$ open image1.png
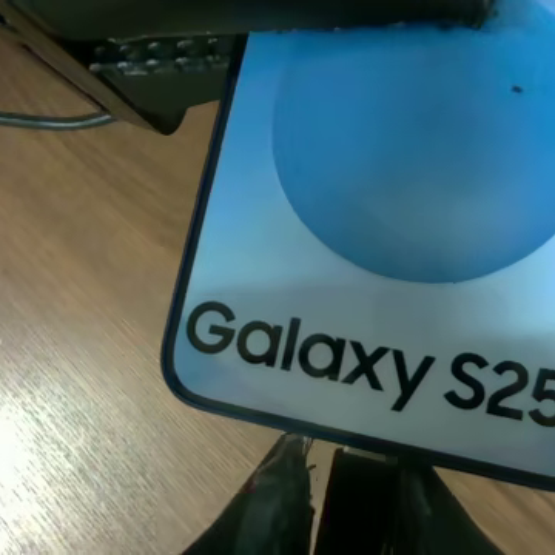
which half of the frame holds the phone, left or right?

right

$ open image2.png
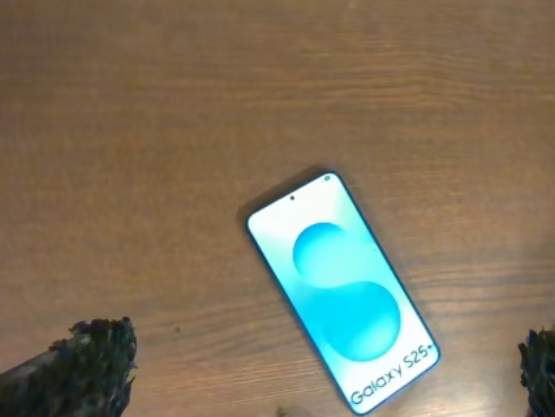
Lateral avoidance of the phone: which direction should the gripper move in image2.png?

left

